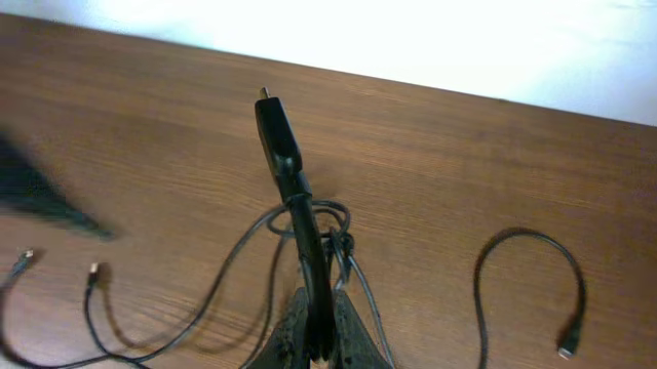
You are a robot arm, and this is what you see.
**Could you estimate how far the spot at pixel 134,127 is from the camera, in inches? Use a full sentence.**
In this image, the depth of the spot at pixel 134,127 is roughly 20.2 in.

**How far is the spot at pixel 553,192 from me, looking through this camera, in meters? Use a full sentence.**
The spot at pixel 553,192 is at a depth of 0.448 m.

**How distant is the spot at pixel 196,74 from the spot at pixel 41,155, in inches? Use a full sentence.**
The actual distance between the spot at pixel 41,155 and the spot at pixel 196,74 is close to 10.4 in.

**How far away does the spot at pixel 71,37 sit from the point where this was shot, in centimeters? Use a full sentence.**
The range from the camera to the spot at pixel 71,37 is 58.7 cm.

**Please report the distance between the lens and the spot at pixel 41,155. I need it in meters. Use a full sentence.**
Seen from the camera, the spot at pixel 41,155 lies at a depth of 0.502 m.

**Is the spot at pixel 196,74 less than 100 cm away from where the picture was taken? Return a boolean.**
true

